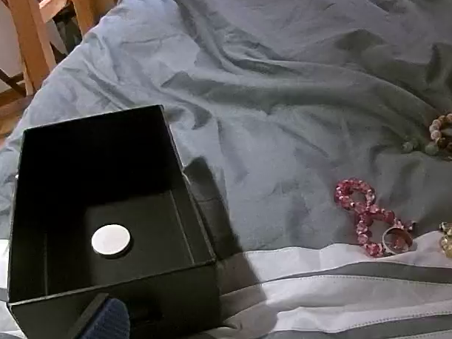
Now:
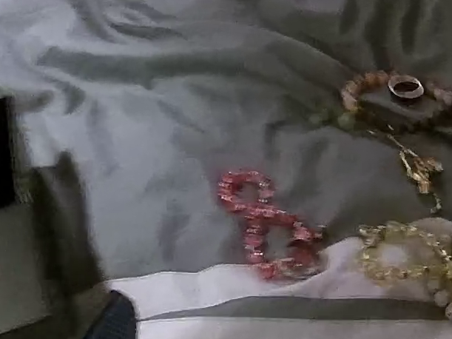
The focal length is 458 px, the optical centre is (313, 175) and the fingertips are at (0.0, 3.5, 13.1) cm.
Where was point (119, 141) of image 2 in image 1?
[248, 153]
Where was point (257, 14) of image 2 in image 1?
[360, 61]
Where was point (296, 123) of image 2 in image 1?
[393, 148]
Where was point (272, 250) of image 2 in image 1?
[375, 236]
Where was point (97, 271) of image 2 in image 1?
[235, 245]
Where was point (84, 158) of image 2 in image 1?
[217, 163]
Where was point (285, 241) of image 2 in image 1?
[385, 230]
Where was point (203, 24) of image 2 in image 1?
[315, 65]
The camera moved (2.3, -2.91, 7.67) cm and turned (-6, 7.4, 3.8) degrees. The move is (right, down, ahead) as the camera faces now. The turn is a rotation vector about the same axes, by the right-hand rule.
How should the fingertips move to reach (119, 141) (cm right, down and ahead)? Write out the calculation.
Match in image 1: (248, 153)
Lens distortion: too large to triangulate
Depth by eye: about 27.6 cm
Right of the camera: about -12.5 cm
Down from the camera: about -2.2 cm
From the fingertips = (right, down, depth) - fingertips = (-12.5, -2.2, 27.6) - (0.0, 3.5, 13.1) = (-12.5, -5.7, 14.5) cm
Would closing now pinch that exact spot? no
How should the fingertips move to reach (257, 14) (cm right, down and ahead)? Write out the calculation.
Match in image 1: (360, 61)
Lens distortion: too large to triangulate
Depth by eye: about 31.7 cm
Right of the camera: about -4.1 cm
Down from the camera: about -11.7 cm
From the fingertips = (right, down, depth) - fingertips = (-4.1, -11.7, 31.7) - (0.0, 3.5, 13.1) = (-4.1, -15.2, 18.6) cm
Would closing now pinch that exact spot? no
